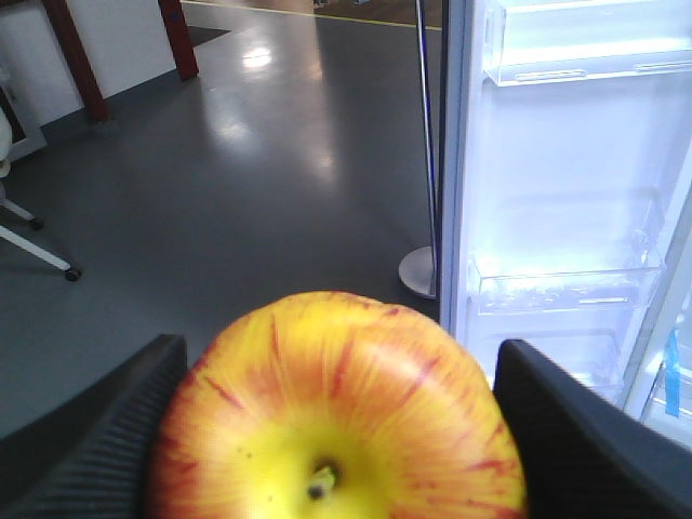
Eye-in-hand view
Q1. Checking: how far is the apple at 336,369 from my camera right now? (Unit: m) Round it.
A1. 0.09 meters

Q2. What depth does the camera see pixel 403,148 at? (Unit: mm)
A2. 2697 millimeters

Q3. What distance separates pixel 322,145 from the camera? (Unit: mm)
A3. 2836 millimeters

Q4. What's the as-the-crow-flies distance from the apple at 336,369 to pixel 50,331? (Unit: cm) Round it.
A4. 212 centimeters

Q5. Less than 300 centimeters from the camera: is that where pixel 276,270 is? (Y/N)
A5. Y

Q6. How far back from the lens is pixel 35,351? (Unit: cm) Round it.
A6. 183 centimeters

